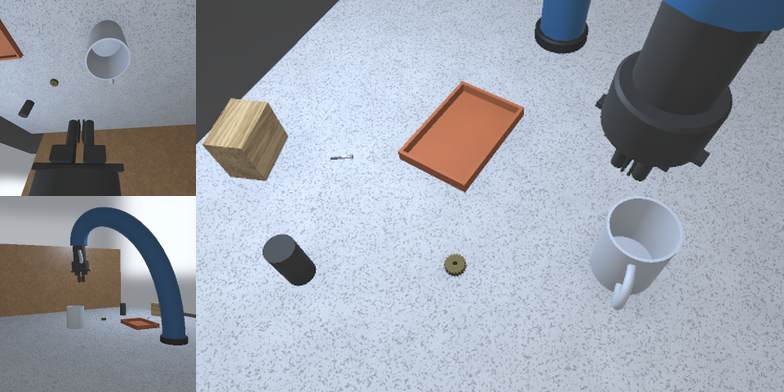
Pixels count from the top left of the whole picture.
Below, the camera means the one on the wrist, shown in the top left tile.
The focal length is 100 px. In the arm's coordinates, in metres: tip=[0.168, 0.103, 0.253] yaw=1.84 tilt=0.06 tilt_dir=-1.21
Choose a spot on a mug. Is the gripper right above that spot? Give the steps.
Mug: at (107, 52)
Where the gripper would land: (91, 51)
Error right in the image ≈ 0.039 m
Error up in the image ≈ 0.002 m
Image right, in the arm's axes = (cos(yaw), sin(yaw)) = (cos(1.84), sin(1.84)) = (-0.266, 0.964)
Image up, in the arm's axes = (-sin(yaw), cos(yaw)) = (-0.964, -0.266)
Move = error right × image right + error up × image up = 0.039 × (-0.266, 0.964) + 0.002 × (-0.964, -0.266) = (-0.012, 0.037) m
New position = tip + move = (0.168, 0.103) + (-0.012, 0.037) = (0.156, 0.140) m
Distance to move = √((-0.012)² + 0.037²) = 0.039 m
Lined up (within 0.02 m)? 0.039 ≥ 0.02, so no
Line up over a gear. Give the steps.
Gear: at (54, 82)
Where the gripper would land: (91, 51)
Error right in the image ≈ -0.119 m
Error up in the image ≈ -0.096 m
Image right, in the arm's axes = (cos(yaw), sin(yaw)) = (cos(1.84), sin(1.84)) = (-0.266, 0.964)
Image up, in the arm's axes = (-sin(yaw), cos(yaw)) = (-0.964, -0.266)
Move = error right × image right + error up × image up = -0.119 × (-0.266, 0.964) + (-0.096) × (-0.964, -0.266) = (0.124, -0.089) m
New position = tip + move = (0.168, 0.103) + (0.124, -0.089) = (0.292, 0.014) m
Distance to move = √(0.124² + (-0.089)²) = 0.153 m
Already lined up (within 0.02 m)? 0.153 ≥ 0.02, so no
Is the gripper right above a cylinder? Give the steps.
Cylinder: at (26, 108)
Where the gripper would land: (91, 51)
Error right in the image ≈ -0.252 m
Error up in the image ≈ -0.209 m
Image right, in the arm's axes = (cos(yaw), sin(yaw)) = (cos(1.84), sin(1.84)) = (-0.266, 0.964)
Image up, in the arm's axes = (-sin(yaw), cos(yaw)) = (-0.964, -0.266)
Move = error right × image right + error up × image up = -0.252 × (-0.266, 0.964) + (-0.209) × (-0.964, -0.266) = (0.269, -0.187) m
New position = tip + move = (0.168, 0.103) + (0.269, -0.187) = (0.437, -0.084) m
Distance to move = √(0.269² + (-0.187)²) = 0.328 m
Lined up (within 0.02 m)? 0.328 ≥ 0.02, so no
